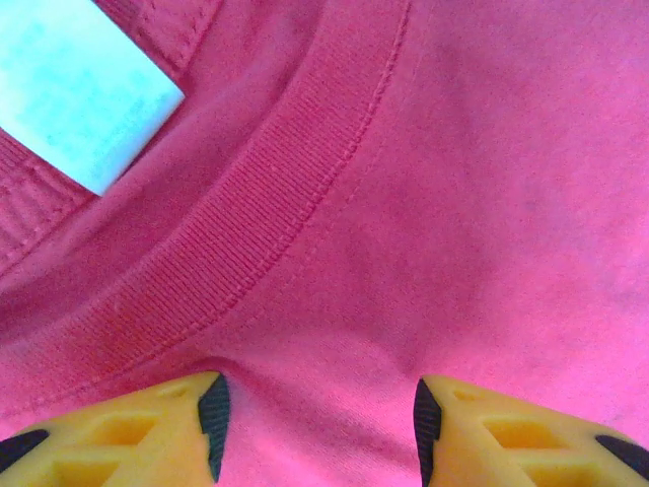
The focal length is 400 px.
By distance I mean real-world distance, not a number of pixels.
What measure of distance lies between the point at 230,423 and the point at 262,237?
4.6cm

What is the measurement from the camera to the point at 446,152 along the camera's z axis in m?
0.095

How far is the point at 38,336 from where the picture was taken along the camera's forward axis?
8.4cm

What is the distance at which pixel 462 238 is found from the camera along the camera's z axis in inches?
3.85

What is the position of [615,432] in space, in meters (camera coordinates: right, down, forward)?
(0.049, 0.031, 0.065)

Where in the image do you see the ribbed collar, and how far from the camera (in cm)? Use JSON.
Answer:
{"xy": [254, 204], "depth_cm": 8.7}

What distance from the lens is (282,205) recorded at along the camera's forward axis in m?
0.088

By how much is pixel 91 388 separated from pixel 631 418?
15.3 centimetres

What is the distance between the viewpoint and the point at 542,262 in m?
0.103

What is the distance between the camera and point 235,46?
0.084 m

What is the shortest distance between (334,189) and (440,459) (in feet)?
0.194

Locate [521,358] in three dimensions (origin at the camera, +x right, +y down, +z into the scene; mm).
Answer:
(56, 30, 108)

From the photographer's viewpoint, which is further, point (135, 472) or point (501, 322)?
point (501, 322)

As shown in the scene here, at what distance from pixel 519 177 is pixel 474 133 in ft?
0.053

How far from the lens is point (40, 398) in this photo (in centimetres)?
8.6

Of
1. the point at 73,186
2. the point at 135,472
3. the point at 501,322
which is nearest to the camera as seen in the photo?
the point at 135,472

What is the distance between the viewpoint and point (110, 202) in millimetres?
84

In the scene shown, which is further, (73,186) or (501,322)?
(501,322)

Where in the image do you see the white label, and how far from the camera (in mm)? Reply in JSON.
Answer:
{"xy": [81, 96], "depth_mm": 77}
